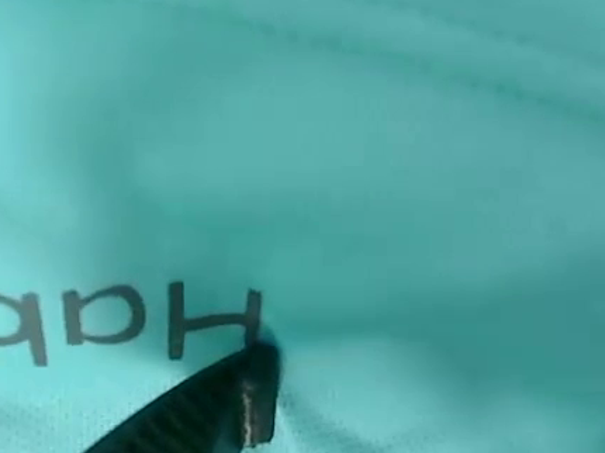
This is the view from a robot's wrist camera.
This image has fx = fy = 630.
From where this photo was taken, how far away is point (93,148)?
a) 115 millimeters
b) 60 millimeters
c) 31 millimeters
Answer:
a)
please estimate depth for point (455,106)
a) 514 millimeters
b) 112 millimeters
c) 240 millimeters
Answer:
b)
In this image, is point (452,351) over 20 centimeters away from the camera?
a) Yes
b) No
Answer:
b)
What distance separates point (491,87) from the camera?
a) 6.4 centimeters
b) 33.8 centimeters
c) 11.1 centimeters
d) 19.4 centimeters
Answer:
c)
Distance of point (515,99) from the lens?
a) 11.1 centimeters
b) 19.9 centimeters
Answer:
a)
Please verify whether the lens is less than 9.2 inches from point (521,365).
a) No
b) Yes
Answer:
b)
